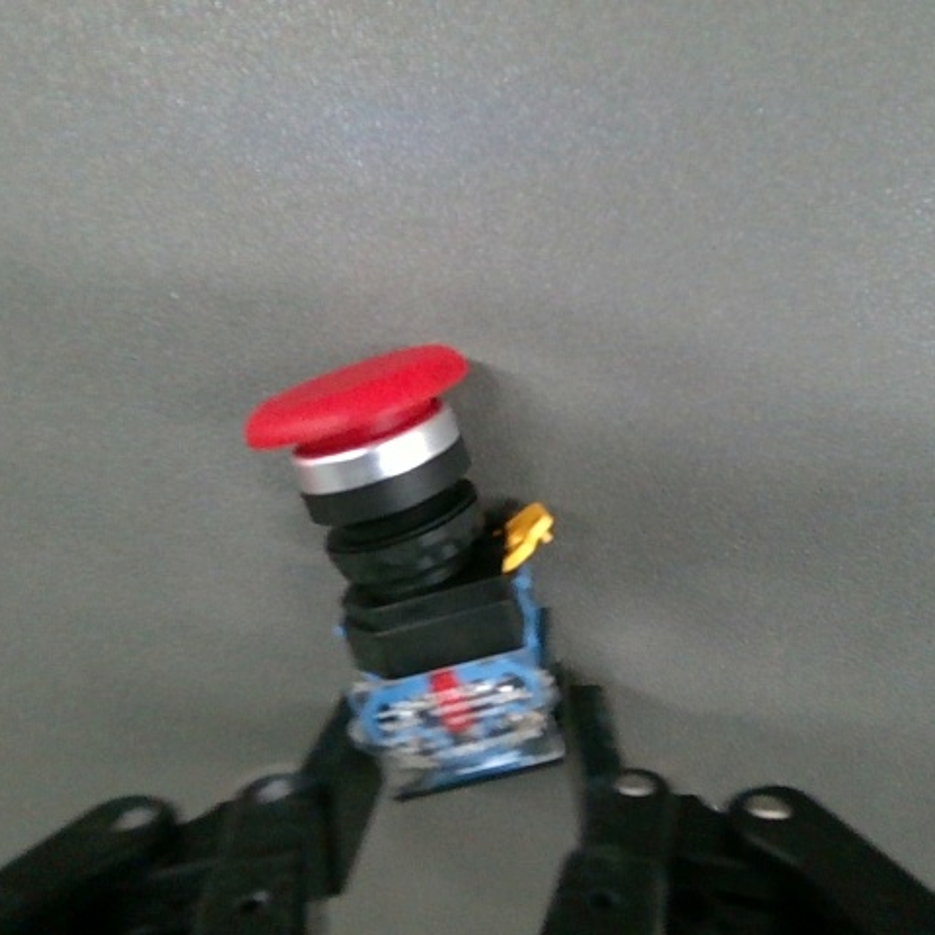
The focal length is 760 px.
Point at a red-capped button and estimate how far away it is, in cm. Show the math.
Position in the image: (369, 400)
Opposite edges: (247, 442), (467, 368)
Apparent span = √((467 - 247)² + (442 - 368)²) = 232 px
Actual span ≈ 3.7 cm
Depth = focal length · actual span / apparent span = 760 · 3.7 / 232 = 12.1 cm
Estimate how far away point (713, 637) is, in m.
0.151
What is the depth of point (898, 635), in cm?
15.0
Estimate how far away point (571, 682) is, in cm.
15.5
